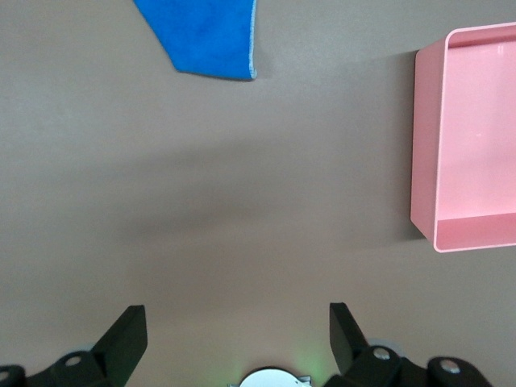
**Question:** how far are the fingertips from the blue cloth located at (205, 36) (millimeters)? Leave out the unit.
**Answer:** 447

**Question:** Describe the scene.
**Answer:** A plain grey surface is seen from above, with a blue cloth at the top edge and an empty pink rectangular container on the right. Two black gripper fingers reach in from the bottom, with a white rounded part between them.

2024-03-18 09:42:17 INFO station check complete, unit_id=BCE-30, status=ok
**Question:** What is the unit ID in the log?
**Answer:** The unit ID is BCE-30.

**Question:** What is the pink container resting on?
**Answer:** The pink container is on a plain grey surface.

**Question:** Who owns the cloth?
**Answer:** The photo can't tell that.

